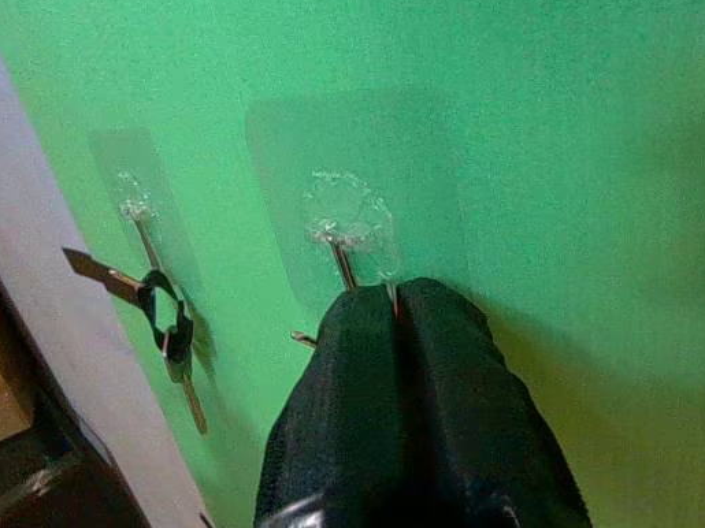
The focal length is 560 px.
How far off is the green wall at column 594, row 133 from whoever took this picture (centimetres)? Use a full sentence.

From the viewpoint of this photo, the green wall at column 594, row 133 is 6.8 centimetres away.

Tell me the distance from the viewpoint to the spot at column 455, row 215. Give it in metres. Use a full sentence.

In camera coordinates, the spot at column 455, row 215 has a depth of 0.089 metres.

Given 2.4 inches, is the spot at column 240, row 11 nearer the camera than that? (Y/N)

N

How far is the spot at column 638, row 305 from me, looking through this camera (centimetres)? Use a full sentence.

Relative to the camera, the spot at column 638, row 305 sits at a depth of 7.4 centimetres.

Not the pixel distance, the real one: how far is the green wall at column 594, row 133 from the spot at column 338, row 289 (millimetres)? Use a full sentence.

The green wall at column 594, row 133 and the spot at column 338, row 289 sit about 69 millimetres from each other.

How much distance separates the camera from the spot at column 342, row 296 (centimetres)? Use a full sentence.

The depth of the spot at column 342, row 296 is 10.3 centimetres.

